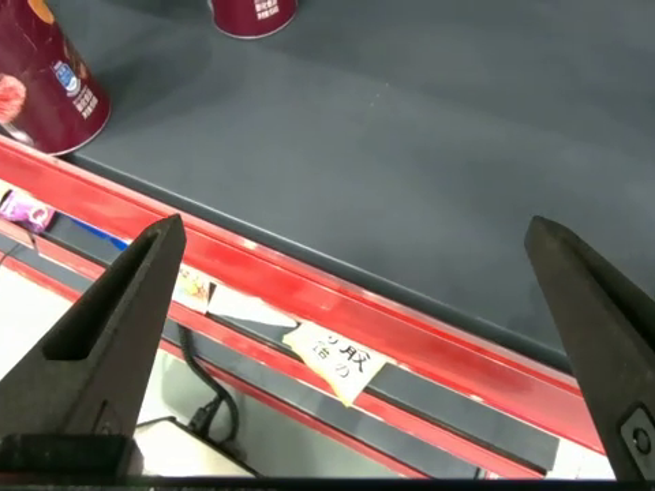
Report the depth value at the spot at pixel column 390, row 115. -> 28.3 cm
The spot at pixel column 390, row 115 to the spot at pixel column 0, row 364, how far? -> 132.2 cm
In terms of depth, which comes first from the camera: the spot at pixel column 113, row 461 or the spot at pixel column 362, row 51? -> the spot at pixel column 113, row 461
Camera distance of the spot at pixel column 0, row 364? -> 116.0 cm
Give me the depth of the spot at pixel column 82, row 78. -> 26.6 cm
